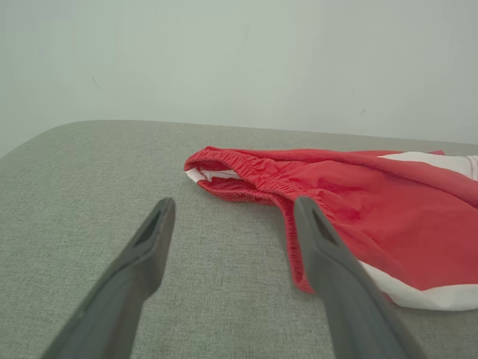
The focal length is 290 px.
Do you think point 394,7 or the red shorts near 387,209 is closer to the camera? the red shorts near 387,209
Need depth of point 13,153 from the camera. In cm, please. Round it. 40 cm
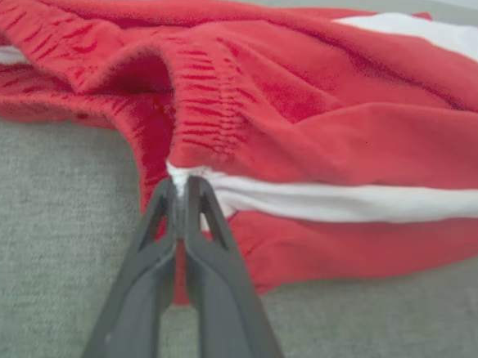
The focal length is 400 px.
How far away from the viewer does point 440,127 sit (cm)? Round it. 16 cm
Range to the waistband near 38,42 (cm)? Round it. 14 cm
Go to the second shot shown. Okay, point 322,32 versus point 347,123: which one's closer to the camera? point 347,123
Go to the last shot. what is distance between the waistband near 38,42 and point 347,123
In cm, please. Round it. 12 cm
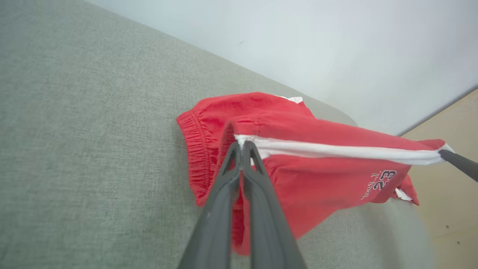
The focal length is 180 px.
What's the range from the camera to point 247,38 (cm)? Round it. 53 cm
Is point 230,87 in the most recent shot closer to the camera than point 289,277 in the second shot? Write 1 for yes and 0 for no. 0
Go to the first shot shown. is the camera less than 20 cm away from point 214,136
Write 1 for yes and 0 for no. 0
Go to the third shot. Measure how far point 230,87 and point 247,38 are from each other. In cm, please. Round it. 30 cm
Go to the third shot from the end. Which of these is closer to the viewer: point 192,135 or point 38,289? point 38,289
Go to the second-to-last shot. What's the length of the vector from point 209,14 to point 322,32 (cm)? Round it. 5 cm
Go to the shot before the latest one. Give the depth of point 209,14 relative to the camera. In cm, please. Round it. 18 cm
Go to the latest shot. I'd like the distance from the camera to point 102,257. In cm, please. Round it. 11 cm
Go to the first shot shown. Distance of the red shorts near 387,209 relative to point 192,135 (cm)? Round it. 29 cm
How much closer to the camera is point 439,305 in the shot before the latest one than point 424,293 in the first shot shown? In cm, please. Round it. 3 cm
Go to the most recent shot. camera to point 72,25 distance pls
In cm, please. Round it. 21 cm
